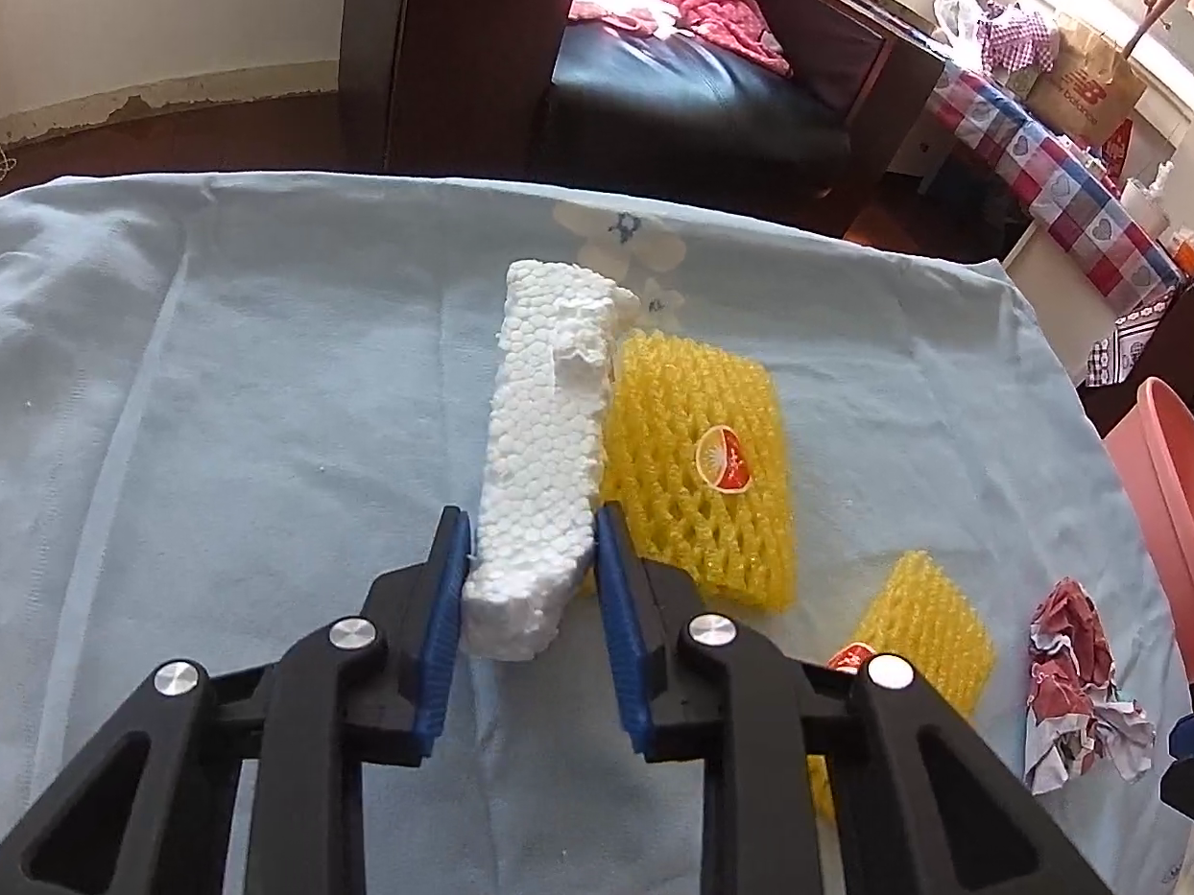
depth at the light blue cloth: 14.1 cm
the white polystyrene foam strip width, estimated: 2.5 cm
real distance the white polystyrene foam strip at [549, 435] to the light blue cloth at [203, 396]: 9.3 cm
